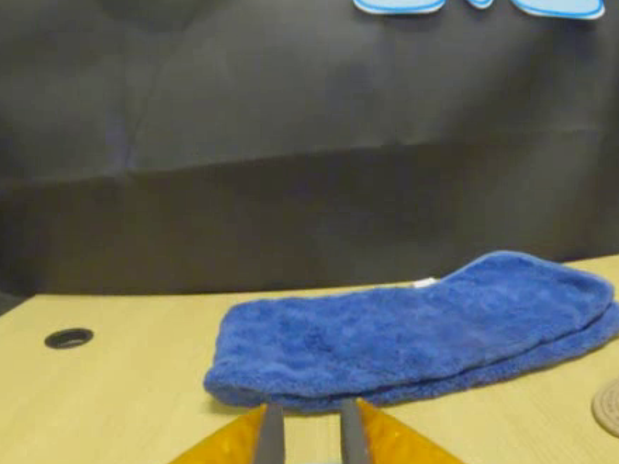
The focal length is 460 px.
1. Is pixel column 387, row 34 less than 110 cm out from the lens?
yes
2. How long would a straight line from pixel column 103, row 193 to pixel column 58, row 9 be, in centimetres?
29.6
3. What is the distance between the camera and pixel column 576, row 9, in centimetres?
48.6
